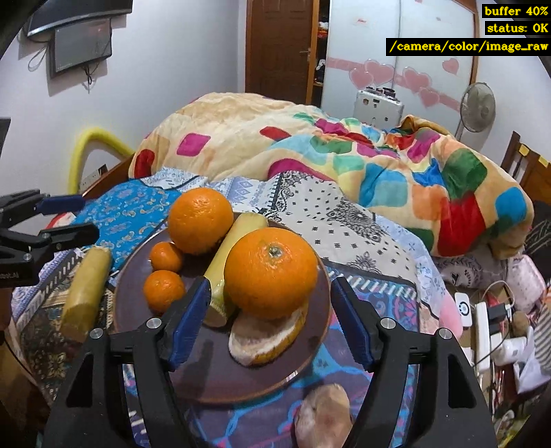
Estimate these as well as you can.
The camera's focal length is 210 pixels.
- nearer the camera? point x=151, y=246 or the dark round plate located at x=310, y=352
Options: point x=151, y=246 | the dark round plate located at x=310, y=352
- the dark round plate located at x=310, y=352
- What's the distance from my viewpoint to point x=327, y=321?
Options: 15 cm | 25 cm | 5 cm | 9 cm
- 15 cm
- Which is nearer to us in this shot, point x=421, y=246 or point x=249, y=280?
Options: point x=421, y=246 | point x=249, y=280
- point x=249, y=280
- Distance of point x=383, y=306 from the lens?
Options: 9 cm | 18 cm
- 18 cm
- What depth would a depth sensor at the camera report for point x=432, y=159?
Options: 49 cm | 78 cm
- 49 cm
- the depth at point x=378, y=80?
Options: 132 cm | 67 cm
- 132 cm
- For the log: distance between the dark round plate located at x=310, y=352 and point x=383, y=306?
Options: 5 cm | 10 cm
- 10 cm
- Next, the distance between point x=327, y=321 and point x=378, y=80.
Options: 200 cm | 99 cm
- 200 cm
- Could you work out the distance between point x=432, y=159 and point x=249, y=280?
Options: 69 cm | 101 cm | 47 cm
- 69 cm
